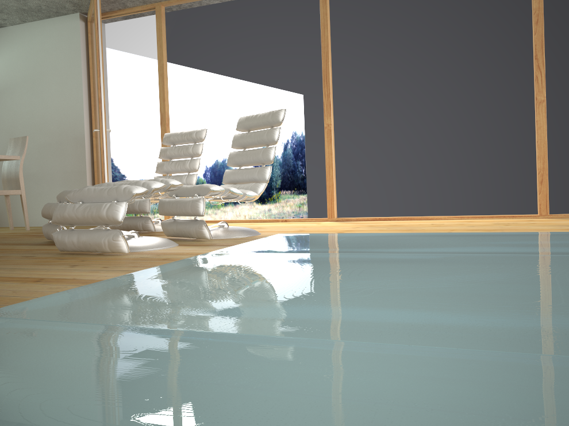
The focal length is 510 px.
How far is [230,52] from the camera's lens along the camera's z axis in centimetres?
531

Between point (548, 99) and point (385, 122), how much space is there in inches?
54.6

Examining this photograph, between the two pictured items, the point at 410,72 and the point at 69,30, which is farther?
the point at 69,30

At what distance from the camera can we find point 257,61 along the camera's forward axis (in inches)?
205

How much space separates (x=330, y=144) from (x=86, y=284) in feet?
11.1

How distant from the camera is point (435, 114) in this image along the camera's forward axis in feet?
15.2

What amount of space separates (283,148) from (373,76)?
114 cm

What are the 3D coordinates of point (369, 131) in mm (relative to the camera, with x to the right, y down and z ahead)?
(818, -779, 4858)

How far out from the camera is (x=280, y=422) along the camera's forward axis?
740mm

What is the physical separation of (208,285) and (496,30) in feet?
12.6

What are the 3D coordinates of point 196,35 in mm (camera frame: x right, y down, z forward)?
(-951, -1911, 5444)

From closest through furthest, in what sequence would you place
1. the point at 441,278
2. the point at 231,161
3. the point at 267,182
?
the point at 441,278 → the point at 267,182 → the point at 231,161

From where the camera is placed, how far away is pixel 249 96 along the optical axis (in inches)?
208

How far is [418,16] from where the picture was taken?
464cm

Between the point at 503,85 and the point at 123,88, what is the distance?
63.9 feet

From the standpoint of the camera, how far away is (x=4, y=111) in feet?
20.5

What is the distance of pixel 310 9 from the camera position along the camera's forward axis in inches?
197

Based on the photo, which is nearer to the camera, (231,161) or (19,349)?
(19,349)

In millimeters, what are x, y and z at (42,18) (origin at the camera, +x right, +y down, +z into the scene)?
(-2844, -2284, 5929)

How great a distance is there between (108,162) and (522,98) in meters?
4.61

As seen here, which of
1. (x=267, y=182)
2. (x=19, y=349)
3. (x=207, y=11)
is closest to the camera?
(x=19, y=349)

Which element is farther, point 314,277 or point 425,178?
point 425,178

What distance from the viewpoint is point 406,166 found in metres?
4.76
